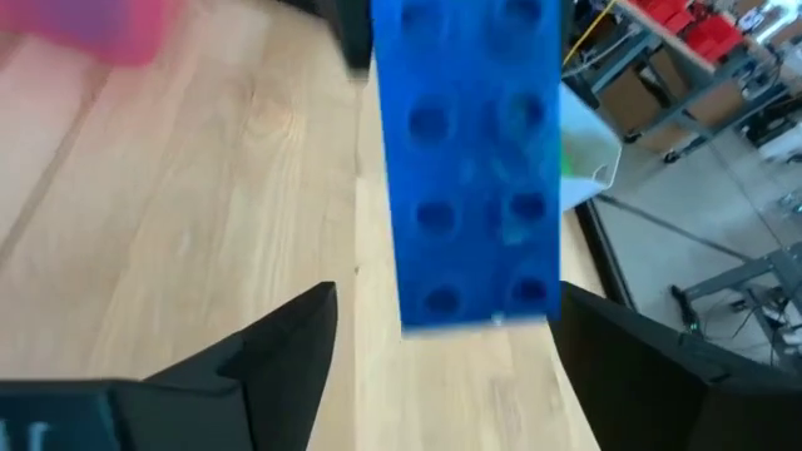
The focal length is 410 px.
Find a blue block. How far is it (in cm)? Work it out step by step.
Pixel: (466, 51)
Edge pixels: (386, 164), (558, 164)
Span in pixels = 558 − 386 = 172 px
Physical span ≈ 3.0 cm
Depth = focal length × physical span ÷ span in pixels = 410 × 3.0 ÷ 172 = 7.2 cm
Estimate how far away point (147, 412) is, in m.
0.040
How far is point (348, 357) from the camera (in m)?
0.258
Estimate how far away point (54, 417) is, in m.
0.036
